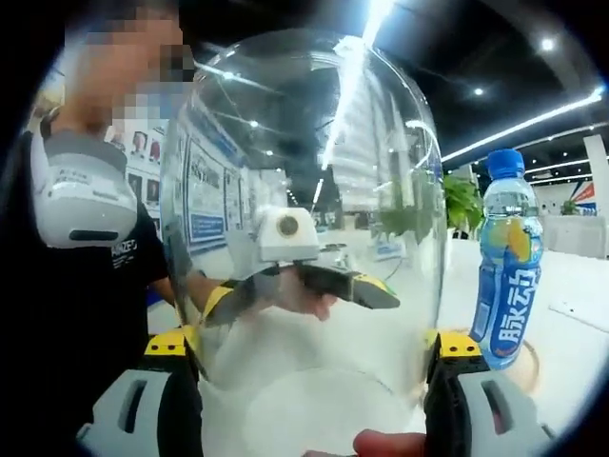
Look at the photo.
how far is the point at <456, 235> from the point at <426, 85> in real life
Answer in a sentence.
My estimate is 2.49 m.
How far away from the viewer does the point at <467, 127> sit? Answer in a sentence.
I'd estimate 2.52 m.
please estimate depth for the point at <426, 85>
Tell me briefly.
About 1.94 m.
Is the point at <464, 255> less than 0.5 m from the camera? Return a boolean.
false
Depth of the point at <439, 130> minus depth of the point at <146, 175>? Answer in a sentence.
The point at <439, 130> is 1.72 m farther back.
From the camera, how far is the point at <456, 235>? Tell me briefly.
Close to 2.85 m.
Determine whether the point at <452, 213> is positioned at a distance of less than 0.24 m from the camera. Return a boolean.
false
